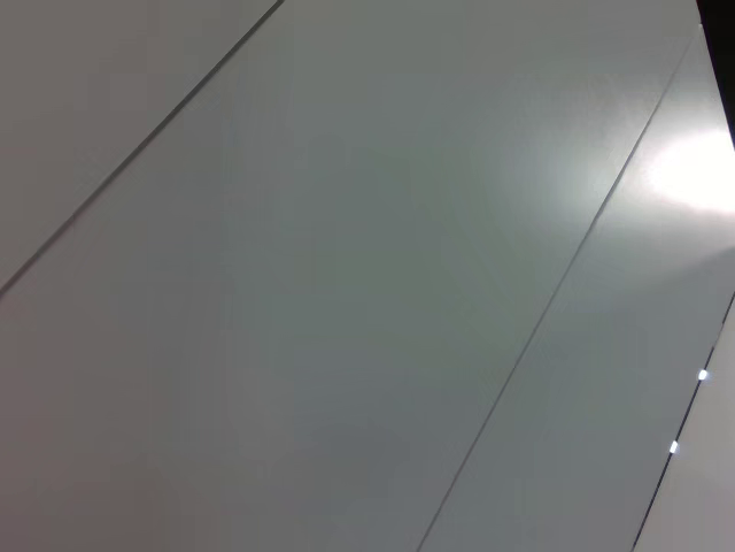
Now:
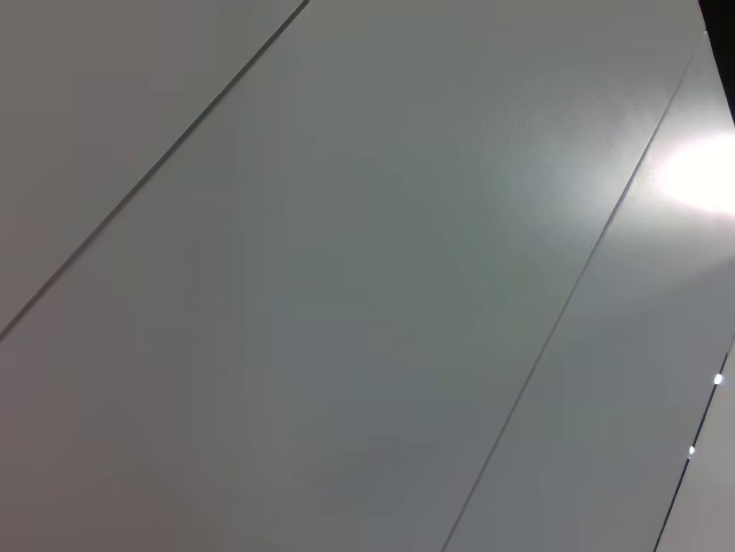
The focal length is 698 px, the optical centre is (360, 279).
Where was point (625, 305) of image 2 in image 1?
[612, 299]
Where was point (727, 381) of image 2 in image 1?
[713, 377]
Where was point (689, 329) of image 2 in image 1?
[676, 324]
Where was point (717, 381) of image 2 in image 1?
[701, 376]
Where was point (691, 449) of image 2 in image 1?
[674, 443]
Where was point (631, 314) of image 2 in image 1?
[618, 308]
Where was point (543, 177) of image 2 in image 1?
[534, 168]
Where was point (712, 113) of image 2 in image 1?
[705, 107]
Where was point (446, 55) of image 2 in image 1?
[438, 41]
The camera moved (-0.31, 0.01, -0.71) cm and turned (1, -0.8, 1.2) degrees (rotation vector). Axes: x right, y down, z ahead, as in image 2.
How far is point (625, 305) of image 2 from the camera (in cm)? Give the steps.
Same point in image 1: (612, 299)
Lens distortion: small
With the camera's turn undone = (612, 299) rotated by (-1, 0.8, -1.2) degrees = (624, 306)
Parallax in x = 624 − 625 = -1 px, too small to triangulate
Depth by eye ≈ 78.4 cm
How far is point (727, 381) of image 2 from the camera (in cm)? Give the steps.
Same point in image 1: (713, 377)
Lens distortion: small
With the camera's turn undone = (713, 377) rotated by (-1, 0.8, -1.2) degrees = (728, 383)
Parallax in y = 383 − 381 = 2 px, too small to triangulate
Depth by eye ≈ 97.5 cm
